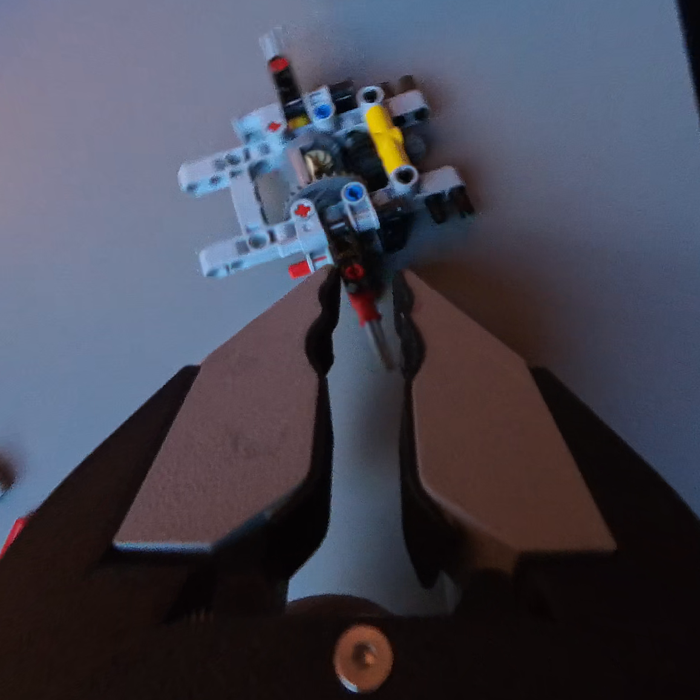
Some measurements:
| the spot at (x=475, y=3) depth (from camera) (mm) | 173 |
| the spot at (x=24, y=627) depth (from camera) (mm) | 60 |
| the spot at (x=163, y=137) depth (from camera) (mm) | 196 |
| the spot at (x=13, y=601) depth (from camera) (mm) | 62 |
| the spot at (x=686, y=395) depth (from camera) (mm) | 133 |
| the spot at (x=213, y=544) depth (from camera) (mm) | 67 |
